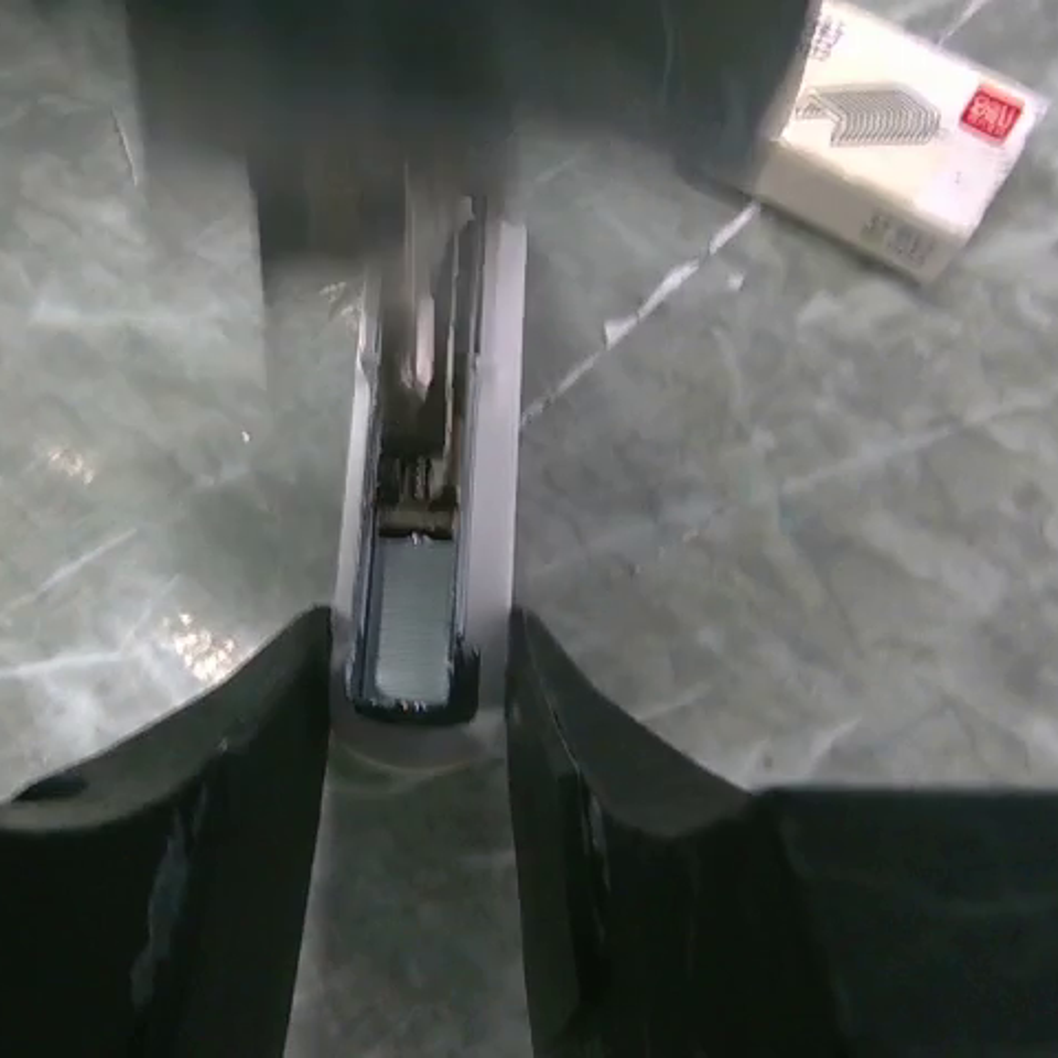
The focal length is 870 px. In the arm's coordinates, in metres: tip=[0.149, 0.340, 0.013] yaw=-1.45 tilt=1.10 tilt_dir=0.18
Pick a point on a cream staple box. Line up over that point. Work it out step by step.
Cream staple box: at (891, 155)
Where the gripper would land: (419, 632)
Offset right in the image ≈ 0.082 m
Offset up in the image ≈ 0.080 m
Image right, in the arm's axes = (cos(yaw), sin(yaw)) = (cos(-1.45), sin(-1.45)) = (0.121, -0.993)
Image up, in the arm's axes = (-sin(yaw), cos(yaw)) = (0.993, 0.121)
Move = offset right × image right + offset up × image up = 0.082 × (0.121, -0.993) + 0.080 × (0.993, 0.121) = (0.089, -0.072) m
Goal = tip + move = (0.149, 0.340) + (0.089, -0.072) = (0.238, 0.268) m
Length of the move = √(0.089² + (-0.072)²) = 0.114 m
Already lined up (within 0.02 m)? 0.114 ≥ 0.02, so no
